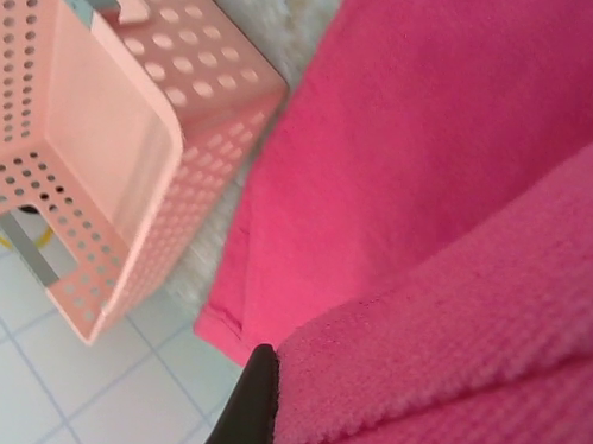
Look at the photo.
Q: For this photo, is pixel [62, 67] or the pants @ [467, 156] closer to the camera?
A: pants @ [467, 156]
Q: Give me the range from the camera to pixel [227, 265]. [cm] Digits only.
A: 34.3
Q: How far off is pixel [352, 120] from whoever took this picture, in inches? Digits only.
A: 8.8
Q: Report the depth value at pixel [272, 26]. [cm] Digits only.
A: 22.9
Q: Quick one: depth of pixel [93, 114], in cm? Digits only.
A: 37.2
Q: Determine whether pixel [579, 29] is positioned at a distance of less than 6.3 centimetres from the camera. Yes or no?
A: no
